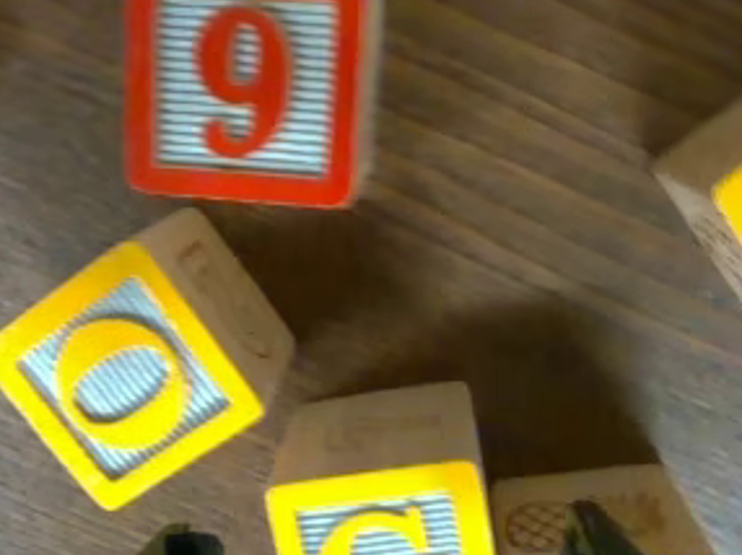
> Would you say the yellow cube seen at x=136, y=366 is wider than 1.8 centimetres?
Yep.
